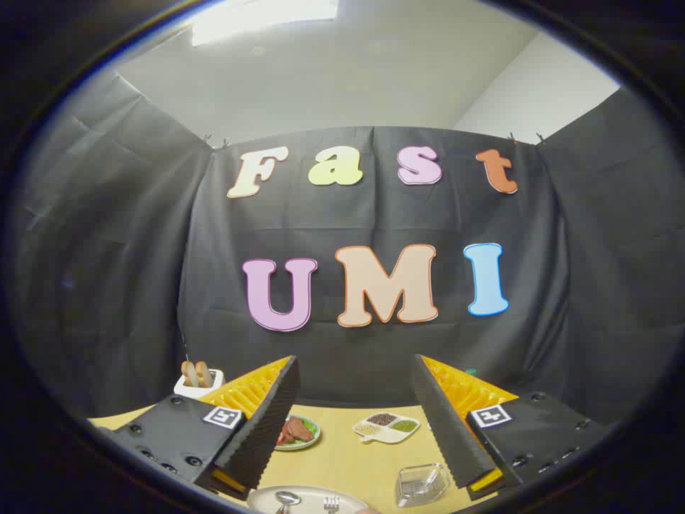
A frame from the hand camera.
Of the spot at pixel <335, 179> and the spot at pixel <276, 126>, the one farther from the camera is the spot at pixel <276, 126>.
From where the picture was taken, the spot at pixel <203, 392> is about 16.0 inches away.
Seen from the camera, the spot at pixel <246, 360> lies at a depth of 30.9 inches.
The image puts the spot at pixel <177, 367> at a depth of 30.1 inches.
The distance from the spot at pixel <261, 157> to the spot at pixel <225, 118> is 55.2 inches.
Measured from the camera, the spot at pixel <261, 157> is 39.8 inches away.
The spot at pixel <225, 118> sits 65.3 inches from the camera.
The vector from the spot at pixel <203, 392> to the spot at pixel <276, 126> has a length of 94.2 inches.
